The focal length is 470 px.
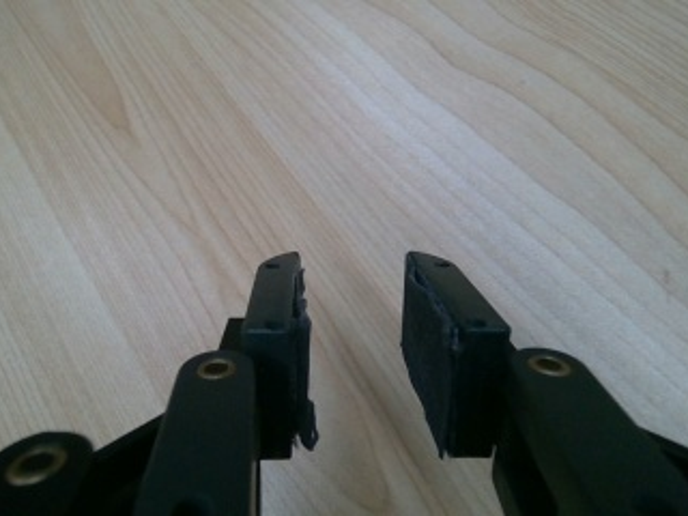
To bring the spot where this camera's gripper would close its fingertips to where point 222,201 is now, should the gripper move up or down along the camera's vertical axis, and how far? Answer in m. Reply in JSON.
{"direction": "up", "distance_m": 0.028}

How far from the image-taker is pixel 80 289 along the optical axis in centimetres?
14.9

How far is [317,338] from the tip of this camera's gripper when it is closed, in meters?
0.03

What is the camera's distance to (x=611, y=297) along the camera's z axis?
138mm

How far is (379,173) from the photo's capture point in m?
0.15

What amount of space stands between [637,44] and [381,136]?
0.09 metres

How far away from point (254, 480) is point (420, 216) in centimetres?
10.9

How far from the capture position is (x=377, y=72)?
0.17m

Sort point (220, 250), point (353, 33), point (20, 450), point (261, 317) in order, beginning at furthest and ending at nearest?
point (353, 33) → point (220, 250) → point (261, 317) → point (20, 450)

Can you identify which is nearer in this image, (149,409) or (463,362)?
(463,362)

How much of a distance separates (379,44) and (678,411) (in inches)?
5.78

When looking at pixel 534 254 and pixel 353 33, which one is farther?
pixel 353 33

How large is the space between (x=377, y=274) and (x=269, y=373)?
0.249 ft

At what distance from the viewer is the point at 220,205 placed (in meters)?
0.15

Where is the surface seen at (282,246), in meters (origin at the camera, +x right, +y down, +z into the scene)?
(-0.020, -0.004, 0.149)

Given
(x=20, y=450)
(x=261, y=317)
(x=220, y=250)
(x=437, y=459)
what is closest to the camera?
(x=20, y=450)

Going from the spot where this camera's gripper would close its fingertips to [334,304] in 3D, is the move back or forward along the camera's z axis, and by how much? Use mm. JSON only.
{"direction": "forward", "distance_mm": 30}

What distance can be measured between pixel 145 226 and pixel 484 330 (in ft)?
0.40

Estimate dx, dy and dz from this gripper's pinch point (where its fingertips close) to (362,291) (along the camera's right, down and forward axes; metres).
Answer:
(0.004, 0.002, 0.030)

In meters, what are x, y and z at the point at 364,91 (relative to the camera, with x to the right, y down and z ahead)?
(0.007, -0.059, 0.165)

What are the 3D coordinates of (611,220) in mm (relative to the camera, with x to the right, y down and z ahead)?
(80, -11, 145)

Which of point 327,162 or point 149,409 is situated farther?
point 327,162

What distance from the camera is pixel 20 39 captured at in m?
0.19

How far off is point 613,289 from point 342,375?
8.2 cm

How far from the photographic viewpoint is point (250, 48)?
175 mm

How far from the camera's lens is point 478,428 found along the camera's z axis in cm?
7.6

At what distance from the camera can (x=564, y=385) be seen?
6.7 centimetres
